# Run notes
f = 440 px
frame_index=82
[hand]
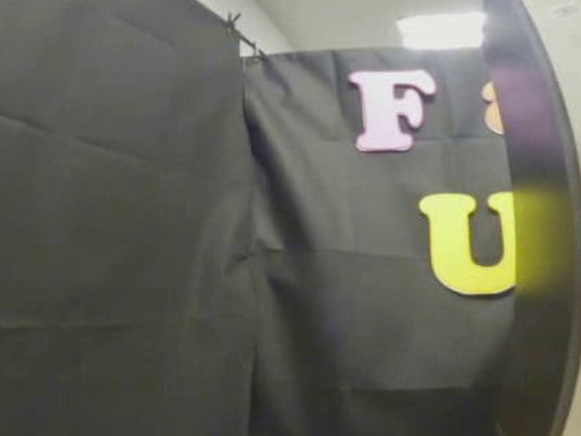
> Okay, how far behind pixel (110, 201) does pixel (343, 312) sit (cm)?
approx. 43.0 centimeters
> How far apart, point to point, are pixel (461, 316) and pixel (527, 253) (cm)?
approx. 63.1 centimeters
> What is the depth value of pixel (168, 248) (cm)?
approx. 114.0 centimeters
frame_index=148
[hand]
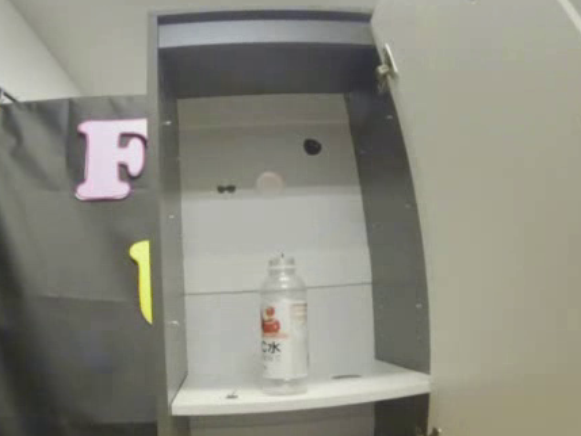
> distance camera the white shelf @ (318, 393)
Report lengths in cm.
approx. 63.1 centimeters
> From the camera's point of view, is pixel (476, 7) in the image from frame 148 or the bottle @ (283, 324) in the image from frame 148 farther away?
the bottle @ (283, 324) in the image from frame 148
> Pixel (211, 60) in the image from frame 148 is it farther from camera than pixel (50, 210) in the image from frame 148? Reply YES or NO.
NO
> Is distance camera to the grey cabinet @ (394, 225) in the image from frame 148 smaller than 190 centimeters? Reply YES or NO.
YES
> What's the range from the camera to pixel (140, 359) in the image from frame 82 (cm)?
approx. 97.2 centimeters
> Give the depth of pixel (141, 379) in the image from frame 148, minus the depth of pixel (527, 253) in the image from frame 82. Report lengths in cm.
53.8 centimeters
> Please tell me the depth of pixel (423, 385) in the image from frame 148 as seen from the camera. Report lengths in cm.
approx. 60.7 centimeters
